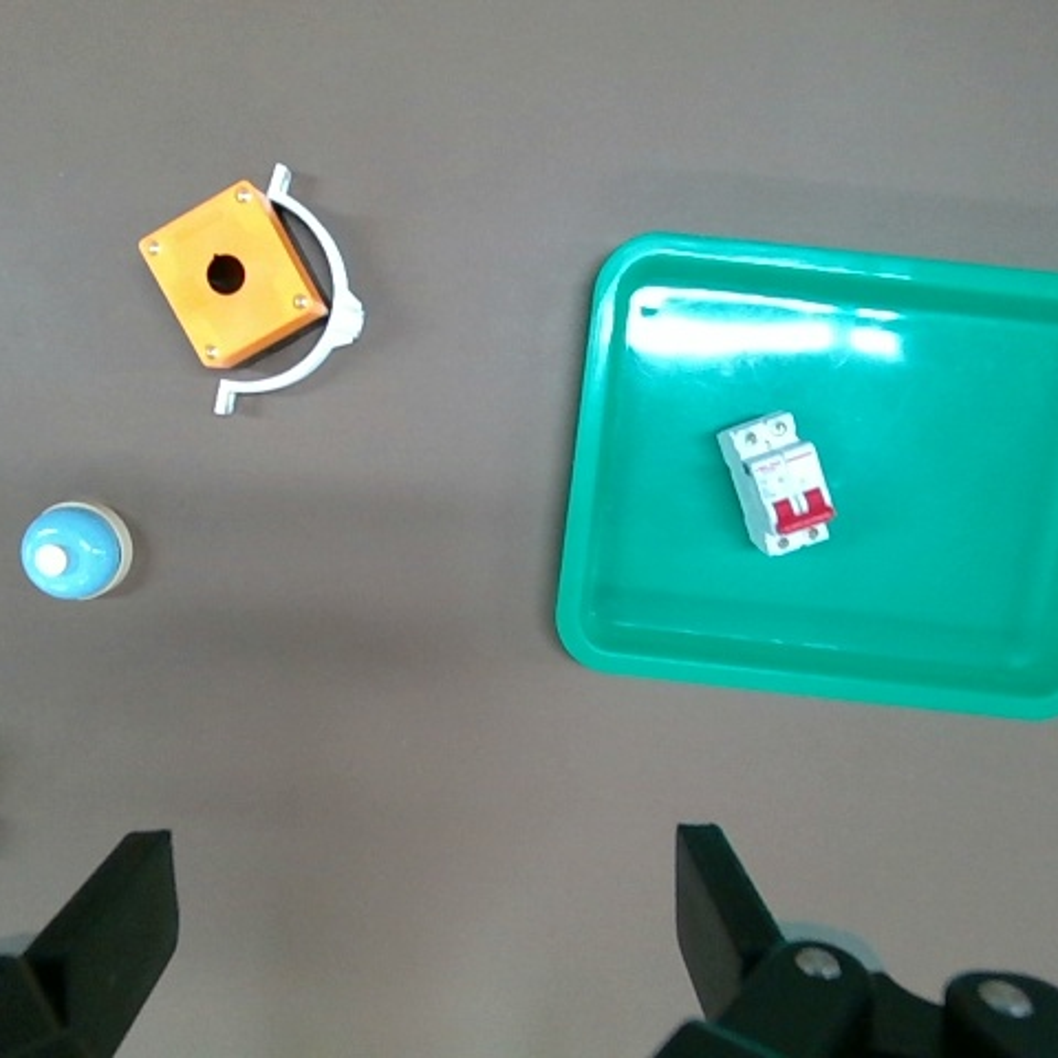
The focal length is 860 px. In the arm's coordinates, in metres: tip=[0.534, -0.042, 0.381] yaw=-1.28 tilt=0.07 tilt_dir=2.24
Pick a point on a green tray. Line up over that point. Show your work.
Green tray: at (609, 441)
Going straight down, the gripper lands at: (496, 541)
Error right in the image ≈ 0.070 m
Error up in the image ≈ 0.063 m
Image right, in the arm's axes = (cos(yaw), sin(yaw)) = (cos(-1.28), sin(-1.28)) = (0.287, -0.958)
Image up, in the arm's axes = (-sin(yaw), cos(yaw)) = (0.958, 0.287)
Move = error right × image right + error up × image up = 0.070 × (0.287, -0.958) + 0.063 × (0.958, 0.287) = (0.080, -0.049) m
Goal = tip + move = (0.534, -0.042) + (0.080, -0.049) = (0.614, -0.091) m
Distance to move = √(0.080² + (-0.049)²) = 0.094 m
Already lined up (within 0.02 m)? 0.094 ≥ 0.02, so no
